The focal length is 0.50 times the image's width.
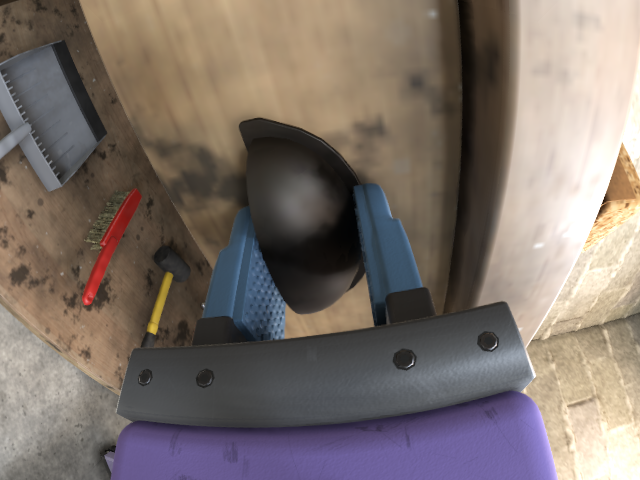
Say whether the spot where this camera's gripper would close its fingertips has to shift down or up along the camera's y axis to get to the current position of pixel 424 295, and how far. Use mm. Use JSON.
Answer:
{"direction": "down", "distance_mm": 17}

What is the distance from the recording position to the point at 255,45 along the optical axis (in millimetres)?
84

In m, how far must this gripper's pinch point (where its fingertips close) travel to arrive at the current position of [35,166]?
0.564

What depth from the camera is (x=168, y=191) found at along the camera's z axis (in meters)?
0.125

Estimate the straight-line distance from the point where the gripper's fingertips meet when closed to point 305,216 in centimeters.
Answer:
2.8

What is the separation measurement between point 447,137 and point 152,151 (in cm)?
11.0

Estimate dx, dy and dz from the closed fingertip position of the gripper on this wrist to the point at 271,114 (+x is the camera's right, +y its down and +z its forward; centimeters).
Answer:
(-1.5, -3.8, -3.1)

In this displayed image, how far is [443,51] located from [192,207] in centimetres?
11.3

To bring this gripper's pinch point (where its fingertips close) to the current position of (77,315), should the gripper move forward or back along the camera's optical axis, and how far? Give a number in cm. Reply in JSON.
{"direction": "forward", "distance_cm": 34.3}

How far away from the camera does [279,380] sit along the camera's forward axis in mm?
61

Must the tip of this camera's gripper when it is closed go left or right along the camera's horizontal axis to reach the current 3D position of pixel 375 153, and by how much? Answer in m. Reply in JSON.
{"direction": "right", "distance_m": 0.021}

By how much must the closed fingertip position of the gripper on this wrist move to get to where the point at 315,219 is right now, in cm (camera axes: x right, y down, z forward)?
(0.0, -0.3, -2.6)

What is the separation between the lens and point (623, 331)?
4.033 ft

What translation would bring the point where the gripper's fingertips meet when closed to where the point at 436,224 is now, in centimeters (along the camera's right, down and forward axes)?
(5.0, -0.3, -0.2)

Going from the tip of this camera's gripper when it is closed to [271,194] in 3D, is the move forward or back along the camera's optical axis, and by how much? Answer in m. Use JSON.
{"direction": "back", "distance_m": 0.032}

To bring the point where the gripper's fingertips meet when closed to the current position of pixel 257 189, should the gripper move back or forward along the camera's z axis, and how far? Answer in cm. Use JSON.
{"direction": "back", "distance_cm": 3.2}

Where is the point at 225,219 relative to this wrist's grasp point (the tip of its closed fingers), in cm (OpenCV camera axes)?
(-3.9, -0.5, 0.3)

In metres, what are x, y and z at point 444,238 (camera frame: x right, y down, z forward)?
(0.054, -0.001, 0.134)

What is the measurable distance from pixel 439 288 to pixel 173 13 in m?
0.166

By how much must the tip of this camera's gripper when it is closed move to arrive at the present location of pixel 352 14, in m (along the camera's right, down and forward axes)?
(0.011, -0.060, -0.055)
